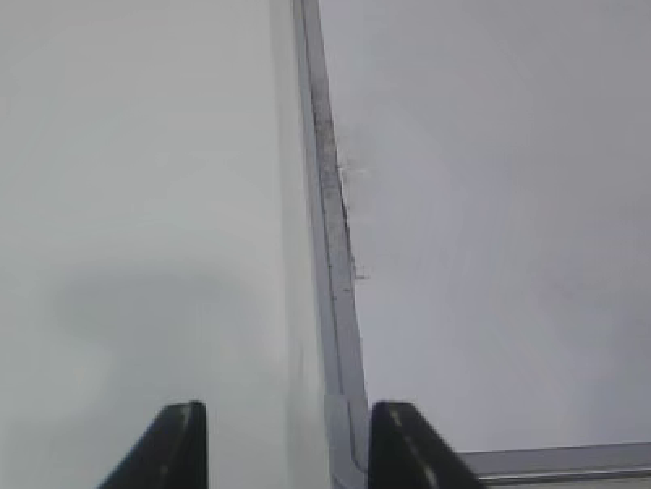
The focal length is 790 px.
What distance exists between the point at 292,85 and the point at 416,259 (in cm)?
16.0

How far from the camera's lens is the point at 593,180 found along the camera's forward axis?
0.44 meters

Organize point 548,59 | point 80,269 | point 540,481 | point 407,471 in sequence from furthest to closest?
point 548,59
point 80,269
point 540,481
point 407,471

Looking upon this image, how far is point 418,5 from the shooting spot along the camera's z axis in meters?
0.55

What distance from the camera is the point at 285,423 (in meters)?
0.36

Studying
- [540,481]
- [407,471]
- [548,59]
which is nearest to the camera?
[407,471]

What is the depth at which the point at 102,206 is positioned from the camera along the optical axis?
0.45 metres

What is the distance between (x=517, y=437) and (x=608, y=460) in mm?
36

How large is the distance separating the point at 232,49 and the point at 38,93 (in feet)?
0.43

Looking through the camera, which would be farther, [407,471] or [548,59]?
[548,59]

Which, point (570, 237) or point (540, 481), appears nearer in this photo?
point (540, 481)

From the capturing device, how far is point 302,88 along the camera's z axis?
502mm

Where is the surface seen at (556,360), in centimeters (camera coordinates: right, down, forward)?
(10.5, 5.3, 37.2)

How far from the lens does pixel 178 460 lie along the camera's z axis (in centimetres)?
9.5

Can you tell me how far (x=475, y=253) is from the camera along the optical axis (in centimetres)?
41.3

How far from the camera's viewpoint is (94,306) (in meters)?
0.40

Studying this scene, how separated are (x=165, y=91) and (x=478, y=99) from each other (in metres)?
0.20

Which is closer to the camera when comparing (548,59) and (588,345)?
(588,345)

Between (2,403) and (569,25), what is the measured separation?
41.1 centimetres

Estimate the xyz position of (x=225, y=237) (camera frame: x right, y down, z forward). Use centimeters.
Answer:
(-5.4, -0.4, 42.8)

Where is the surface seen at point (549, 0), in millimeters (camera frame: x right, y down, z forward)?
(149, -162, 548)

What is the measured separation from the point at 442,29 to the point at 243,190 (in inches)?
7.28

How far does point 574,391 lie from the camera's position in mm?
361
